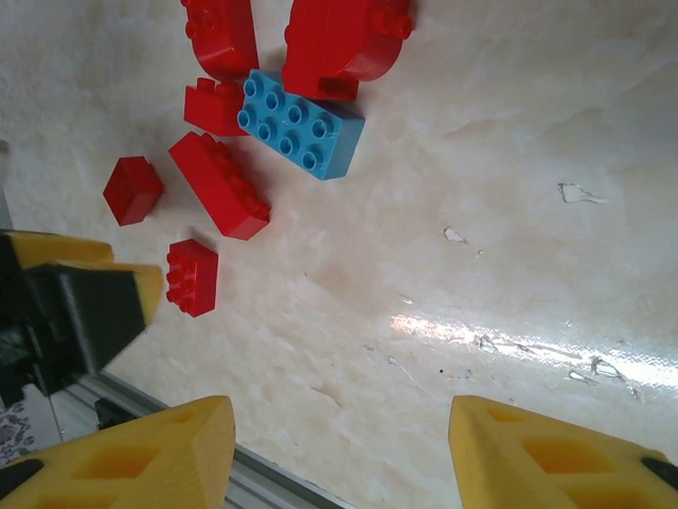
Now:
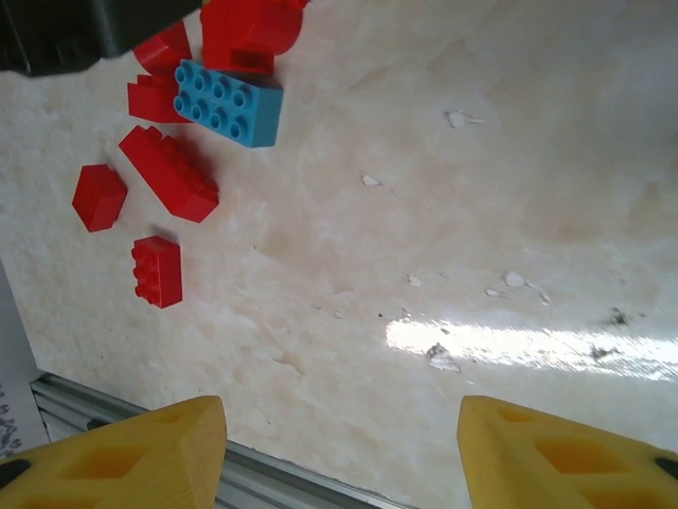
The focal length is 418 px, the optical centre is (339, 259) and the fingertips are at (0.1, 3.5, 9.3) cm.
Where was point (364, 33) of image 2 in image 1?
[474, 78]
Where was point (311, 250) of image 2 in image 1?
[372, 291]
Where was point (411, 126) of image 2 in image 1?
[514, 189]
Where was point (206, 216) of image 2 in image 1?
[254, 234]
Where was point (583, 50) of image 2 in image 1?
out of view
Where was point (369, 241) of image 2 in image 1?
[441, 296]
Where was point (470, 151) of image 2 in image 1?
[581, 229]
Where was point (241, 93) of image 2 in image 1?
[322, 123]
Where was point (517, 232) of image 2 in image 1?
[621, 324]
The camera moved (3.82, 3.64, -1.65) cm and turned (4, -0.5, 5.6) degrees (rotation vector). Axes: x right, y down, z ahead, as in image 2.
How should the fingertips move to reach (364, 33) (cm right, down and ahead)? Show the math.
In image 1: (474, 78)
Lens distortion: small
Corrected for the turn = (474, 78) rotated by (-4, 0.5, -5.6) degrees = (458, 99)
Shift in x = 458 − 364 = 94 px
Pixels from centre = 458 − 339 = 119 px
Depth = (focal length × move right − pixels from centre × move ahead) / shift = (418 × 3.82 − 119 × (-1.65)) / 94 = (1596.76 − (-196.35)) / 94 = 1793.11 / 94 = 19.1 cm
Right of the camera = (x − centre x) × depth / focal length = (364 − 339) × 19.1 / 418 = 1.1 cm
Down from the camera = (y − centre y) × depth / focal length = (33 − 259) × 19.1 / 418 = -10.3 cm
From the fingertips = (right, down, depth) − fingertips = (1.1, -10.3, 19.1) − (0.1, 3.5, 9.3) = (1.0, -13.8, 9.8) cm
Would the fingertips close on that exact spot? no
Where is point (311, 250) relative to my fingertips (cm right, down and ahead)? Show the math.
In image 1: (372, 291)
Lens distortion: small
Corrected for the turn = (372, 291) rotated by (-4, 0.5, -5.6) degrees = (380, 317)
Shift in x = 380 − 311 = 69 px
Pixels from centre = 380 − 339 = 41 px
Depth = (focal length × move right − pixels from centre × move ahead) / shift = (418 × 3.82 − 41 × (-1.65)) / 69 = (1596.76 − (-67.65)) / 69 = 1664.41 / 69 = 24.1 cm
Right of the camera = (x − centre x) × depth / focal length = (311 − 339) × 24.1 / 418 = -1.6 cm
Down from the camera = (y − centre y) × depth / focal length = (250 − 259) × 24.1 / 418 = -0.5 cm
From the fingertips = (right, down, depth) − fingertips = (-1.6, -0.5, 24.1) − (0.1, 3.5, 9.3) = (-1.7, -4.0, 14.8) cm
Would the fingertips close on that exact spot? no
